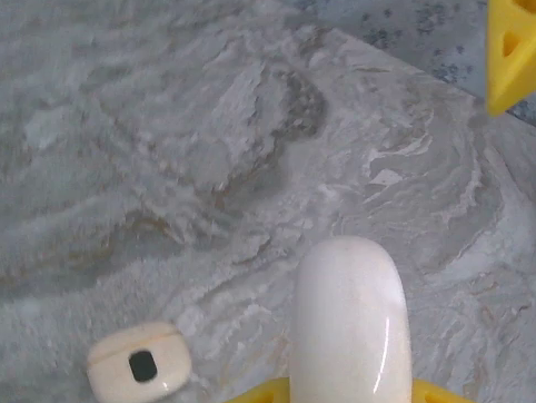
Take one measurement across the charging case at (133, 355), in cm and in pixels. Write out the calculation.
Physical size ≈ 4.4 cm
Edge pixels: (124, 329), (151, 401)
Apparent size = √((151 − 124)² + (401 − 329)²) = 77 px
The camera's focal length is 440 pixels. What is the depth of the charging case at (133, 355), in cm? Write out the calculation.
Distance = focal length × physical size / apparent size = 440 × 4.4 / 77 = 25.1 cm
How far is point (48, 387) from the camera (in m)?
0.243
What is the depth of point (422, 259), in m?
0.382
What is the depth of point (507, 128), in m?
0.554
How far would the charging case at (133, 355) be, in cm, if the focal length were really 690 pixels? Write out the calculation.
Distance = focal length × physical size / apparent size = 690 × 4.4 / 77 = 39.4 cm
